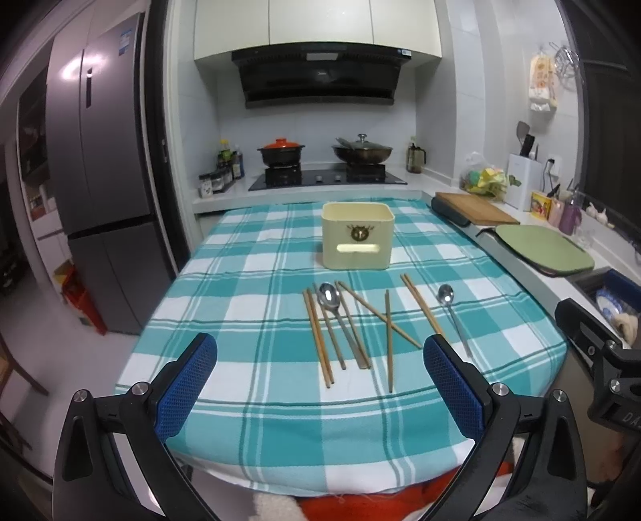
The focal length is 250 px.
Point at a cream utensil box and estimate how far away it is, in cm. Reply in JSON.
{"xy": [357, 230], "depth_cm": 51.9}
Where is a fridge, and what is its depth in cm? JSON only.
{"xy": [114, 229], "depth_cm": 92.5}
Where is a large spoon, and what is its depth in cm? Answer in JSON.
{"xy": [446, 293], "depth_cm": 44.9}
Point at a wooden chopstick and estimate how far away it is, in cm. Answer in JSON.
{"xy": [343, 284], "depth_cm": 51.7}
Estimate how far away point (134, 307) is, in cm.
117.1
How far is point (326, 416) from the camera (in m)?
0.271
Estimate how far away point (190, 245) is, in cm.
99.8
